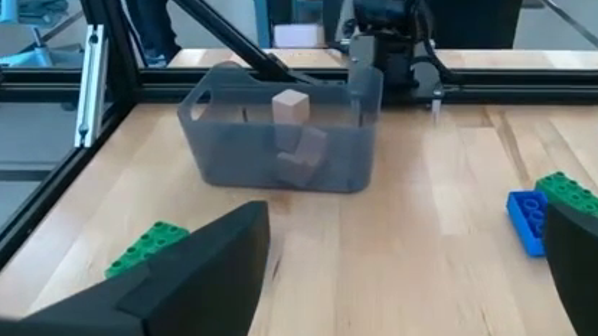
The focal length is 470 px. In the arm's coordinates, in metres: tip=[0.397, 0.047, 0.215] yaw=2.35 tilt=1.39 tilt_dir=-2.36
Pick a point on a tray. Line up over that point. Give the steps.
Tray: pixel (235, 149)
Going straight down, the gripper lands: below the picture
Gap right in the picture ≈ -0.133 m
Gap up in the picture ≈ 0.293 m
Picture right, in the arm's axes = (cos(yaw), sin(yaw)) = (cos(2.35), sin(2.35)) = (-0.703, 0.711)
Picture up, in the arm's axes = (-sin(yaw), cos(yaw)) = (-0.711, -0.703)
Move = gap right × picture right + gap up × picture up = -0.133 × (-0.703, 0.711) + 0.293 × (-0.711, -0.703) = (-0.115, -0.301) m
Goal = tip + move = (0.397, 0.047) + (-0.115, -0.301) = (0.282, -0.254) m
Distance to move = √((-0.115)² + (-0.301)²) = 0.322 m
Lined up before moving (within 0.02 m)? 0.322 ≥ 0.02, so no
